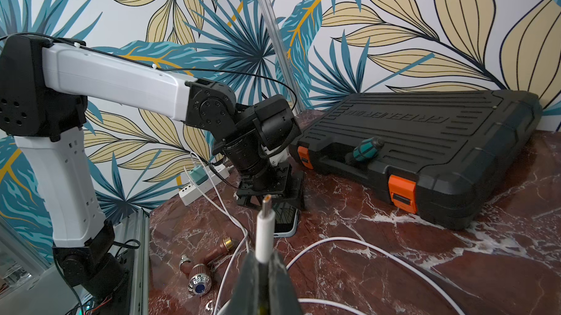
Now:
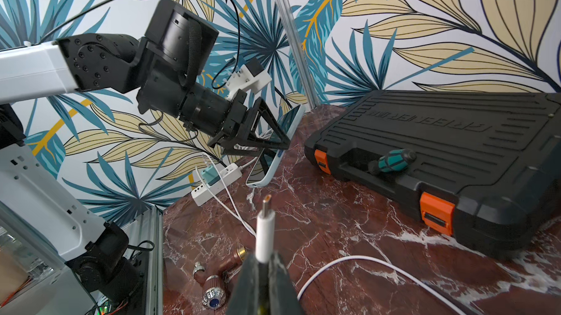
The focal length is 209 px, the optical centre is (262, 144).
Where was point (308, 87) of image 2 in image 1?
[294, 93]
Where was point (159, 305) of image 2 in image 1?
[145, 300]
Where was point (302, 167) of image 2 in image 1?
[287, 165]
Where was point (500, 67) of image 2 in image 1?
[456, 70]
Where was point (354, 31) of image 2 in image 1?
[333, 40]
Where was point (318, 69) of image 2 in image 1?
[302, 76]
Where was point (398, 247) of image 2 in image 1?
[371, 227]
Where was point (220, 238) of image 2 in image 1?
[207, 233]
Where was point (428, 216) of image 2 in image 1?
[396, 197]
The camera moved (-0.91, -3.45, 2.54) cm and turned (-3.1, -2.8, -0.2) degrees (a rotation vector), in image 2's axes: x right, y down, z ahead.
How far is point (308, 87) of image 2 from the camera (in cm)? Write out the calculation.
Same point in image 1: (294, 93)
Lens distortion: small
Without the rotation = (294, 93) rotated by (3.1, 2.8, 0.2) degrees = (305, 80)
Parallax in y = 80 - 87 = -7 px, too small to triangulate
Depth ~ 87.8 cm
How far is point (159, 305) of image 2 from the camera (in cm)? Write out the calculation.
Same point in image 1: (145, 300)
Lens distortion: small, but non-square pixels can throw off triangulation
Depth ~ 40.0 cm
